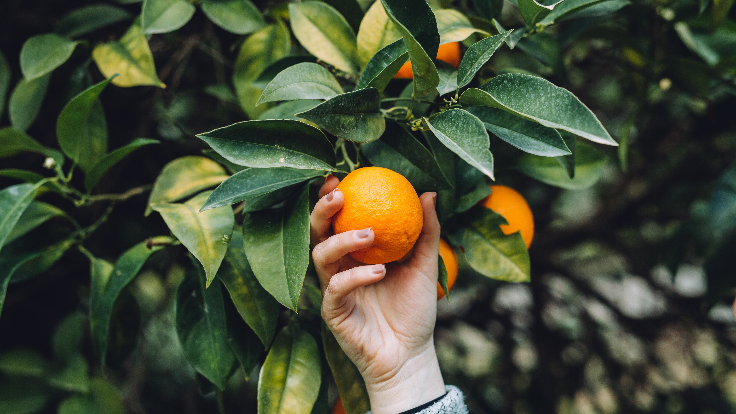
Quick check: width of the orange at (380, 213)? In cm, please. 6.4 cm.
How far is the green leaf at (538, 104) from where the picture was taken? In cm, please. 30.2 cm.
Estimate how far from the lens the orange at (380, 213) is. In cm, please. 32.7 cm.
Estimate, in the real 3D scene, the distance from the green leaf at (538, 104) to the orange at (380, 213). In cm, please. 12.6 cm.
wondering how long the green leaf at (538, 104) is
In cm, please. 10.0 cm.
